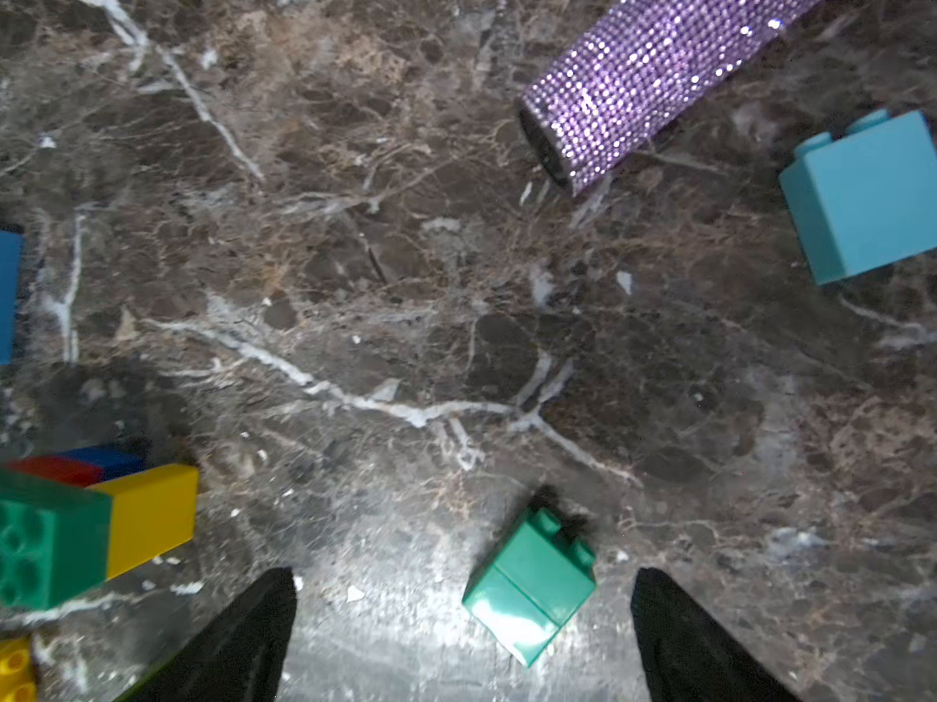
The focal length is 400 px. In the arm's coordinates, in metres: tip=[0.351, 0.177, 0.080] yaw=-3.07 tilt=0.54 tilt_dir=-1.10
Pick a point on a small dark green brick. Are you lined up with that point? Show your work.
Small dark green brick: at (529, 584)
Going straight down, the gripper lands at: (498, 501)
Offset right in the image ≈ 0.013 m
Offset up in the image ≈ -0.023 m
Image right, in the arm's axes = (cos(yaw), sin(yaw)) = (cos(-3.07), sin(-3.07)) = (-0.997, -0.072)
Image up, in the arm's axes = (-sin(yaw), cos(yaw)) = (0.072, -0.997)
Move = offset right × image right + offset up × image up = 0.013 × (-0.997, -0.072) + (-0.023) × (0.072, -0.997) = (-0.015, 0.022) m
New position = tip + move = (0.351, 0.177) + (-0.015, 0.022) = (0.336, 0.199) m
Distance to move = √((-0.015)² + 0.022²) = 0.027 m
Lined up (within 0.02 m)? 0.027 ≥ 0.02, so no
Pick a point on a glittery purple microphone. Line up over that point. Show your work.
Glittery purple microphone: at (650, 78)
Going straight down, the gripper lands at: (498, 501)
Offset right in the image ≈ 0.049 m
Offset up in the image ≈ 0.129 m
Image right, in the arm's axes = (cos(yaw), sin(yaw)) = (cos(-3.07), sin(-3.07)) = (-0.997, -0.072)
Image up, in the arm's axes = (-sin(yaw), cos(yaw)) = (0.072, -0.997)
Move = offset right × image right + offset up × image up = 0.049 × (-0.997, -0.072) + 0.129 × (0.072, -0.997) = (-0.040, -0.132) m
New position = tip + move = (0.351, 0.177) + (-0.040, -0.132) = (0.311, 0.045) m
Distance to move = √((-0.040)² + (-0.132)²) = 0.138 m
Already lined up (within 0.02 m)? 0.138 ≥ 0.02, so no
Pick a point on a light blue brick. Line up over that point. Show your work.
Light blue brick: at (871, 195)
Going straight down, the gripper lands at: (498, 501)
Offset right in the image ≈ 0.117 m
Offset up in the image ≈ 0.100 m
Image right, in the arm's axes = (cos(yaw), sin(yaw)) = (cos(-3.07), sin(-3.07)) = (-0.997, -0.072)
Image up, in the arm's axes = (-sin(yaw), cos(yaw)) = (0.072, -0.997)
Move = offset right × image right + offset up × image up = 0.117 × (-0.997, -0.072) + 0.100 × (0.072, -0.997) = (-0.109, -0.108) m
New position = tip + move = (0.351, 0.177) + (-0.109, -0.108) = (0.242, 0.069) m
Distance to move = √((-0.109)² + (-0.108)²) = 0.153 m
Already lined up (within 0.02 m)? 0.153 ≥ 0.02, so no
